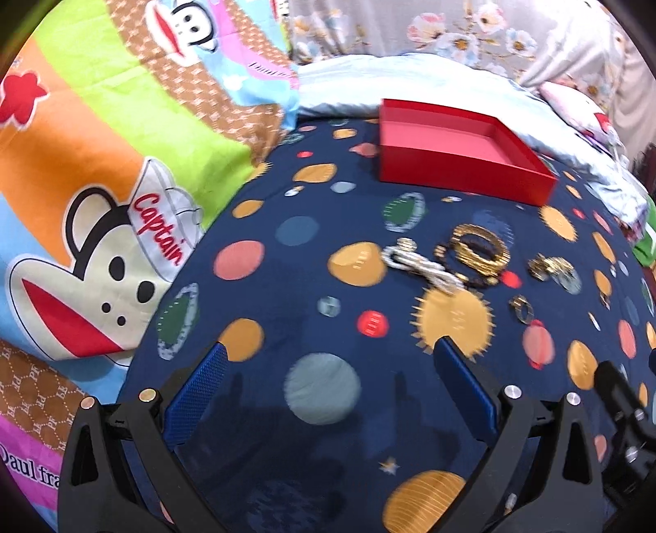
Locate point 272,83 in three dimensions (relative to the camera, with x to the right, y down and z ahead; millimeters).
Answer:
(-118, -386, 420)

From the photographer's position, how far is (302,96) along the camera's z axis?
45.0 centimetres

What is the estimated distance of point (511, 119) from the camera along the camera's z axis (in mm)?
400

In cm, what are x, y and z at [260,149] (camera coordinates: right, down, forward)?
(-10.7, -18.3, 35.7)

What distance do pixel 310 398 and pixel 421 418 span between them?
72mm

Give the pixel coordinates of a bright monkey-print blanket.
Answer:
(103,185)

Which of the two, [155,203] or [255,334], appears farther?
[155,203]

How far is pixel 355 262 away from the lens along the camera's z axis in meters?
0.209

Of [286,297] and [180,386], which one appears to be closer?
[180,386]

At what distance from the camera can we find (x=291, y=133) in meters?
0.420

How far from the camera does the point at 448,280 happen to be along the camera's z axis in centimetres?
17.9

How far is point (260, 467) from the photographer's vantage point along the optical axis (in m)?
0.115

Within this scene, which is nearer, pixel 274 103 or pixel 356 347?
pixel 356 347

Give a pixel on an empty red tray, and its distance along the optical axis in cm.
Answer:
(459, 164), 23.9 cm

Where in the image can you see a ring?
[520,308]

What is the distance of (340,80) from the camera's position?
544 mm

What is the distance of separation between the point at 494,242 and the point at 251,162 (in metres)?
0.333

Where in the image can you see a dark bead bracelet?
(478, 250)

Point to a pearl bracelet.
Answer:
(422,267)

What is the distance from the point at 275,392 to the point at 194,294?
11.5 centimetres

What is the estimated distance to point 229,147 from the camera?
0.941 ft

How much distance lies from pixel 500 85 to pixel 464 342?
1.226 meters
